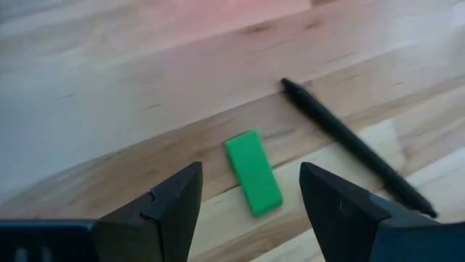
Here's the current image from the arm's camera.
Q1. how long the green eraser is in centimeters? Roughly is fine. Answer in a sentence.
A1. Judging from the image, the green eraser is about 5 centimetres long.

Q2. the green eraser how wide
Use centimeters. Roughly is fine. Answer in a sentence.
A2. The green eraser is roughly 2 centimetres across.

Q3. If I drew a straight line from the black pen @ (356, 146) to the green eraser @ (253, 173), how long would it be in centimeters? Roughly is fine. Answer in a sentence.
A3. The distance of the black pen from the green eraser is about 7 centimetres.

